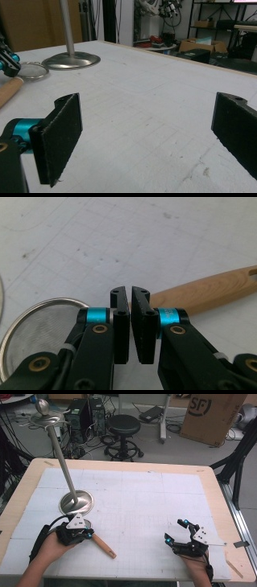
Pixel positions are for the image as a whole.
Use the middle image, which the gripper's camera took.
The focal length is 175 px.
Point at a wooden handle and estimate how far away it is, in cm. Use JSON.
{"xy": [218, 288], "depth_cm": 12.2}
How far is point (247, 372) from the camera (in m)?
0.04
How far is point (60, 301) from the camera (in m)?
0.14
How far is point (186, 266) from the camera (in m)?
0.15
